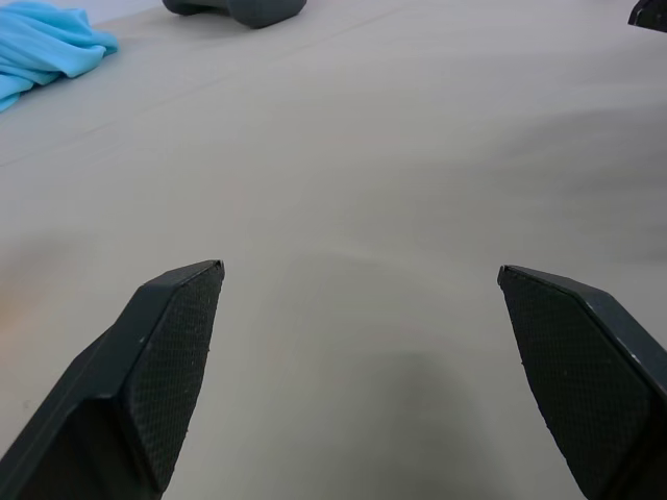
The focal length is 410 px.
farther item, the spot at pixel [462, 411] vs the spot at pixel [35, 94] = the spot at pixel [35, 94]
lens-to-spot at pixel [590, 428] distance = 0.066 meters
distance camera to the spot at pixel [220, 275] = 0.098 meters
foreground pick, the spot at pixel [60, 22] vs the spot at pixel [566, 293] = the spot at pixel [566, 293]
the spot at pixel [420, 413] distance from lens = 0.093 meters
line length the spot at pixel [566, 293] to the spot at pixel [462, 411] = 0.034 meters
